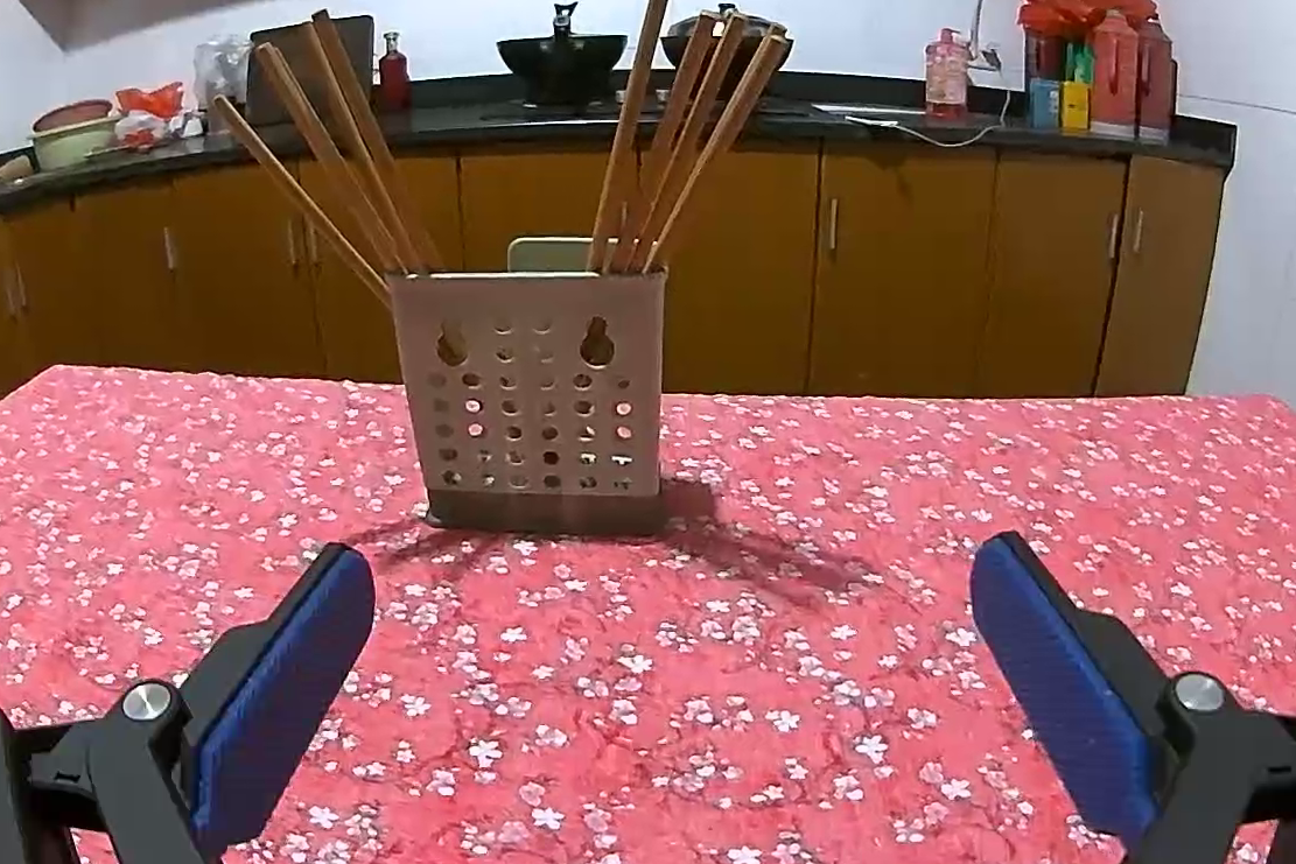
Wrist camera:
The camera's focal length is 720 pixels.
Across, is the perforated beige utensil holder bigger than 300 mm? Answer: No.
Between the red cloth @ <723, 787> and the perforated beige utensil holder, what's closest to the camera? Answer: red cloth
Guess how far the wooden utensil @ <614, 192> is from the lens. [mm] Answer: 295
